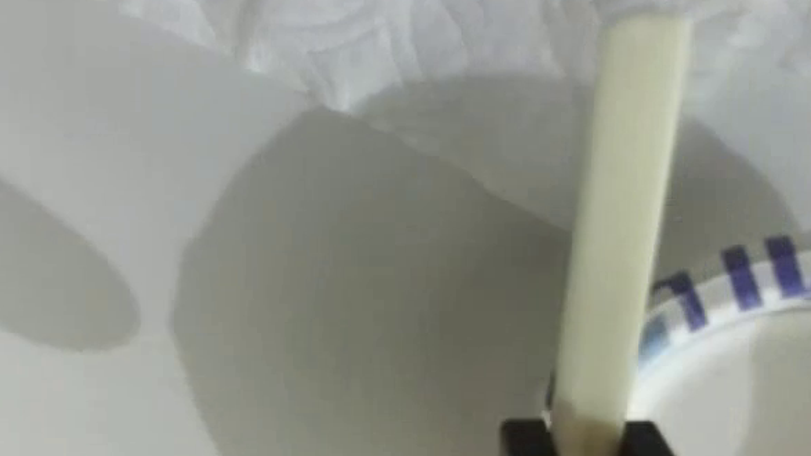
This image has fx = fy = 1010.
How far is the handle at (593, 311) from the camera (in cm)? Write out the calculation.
Real size ≈ 1.2 cm
Endpoints: (562, 308), (645, 316)
Size in pixels = sqrt((645 - 562)^2 + (316 - 308)^2) = 83 px
Depth = focal length * real size / size in pixels = 1010 * 1.2 / 83 = 14.6 cm
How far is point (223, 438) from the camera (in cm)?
27.1
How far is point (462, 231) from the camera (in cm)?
23.6
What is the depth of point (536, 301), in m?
0.242
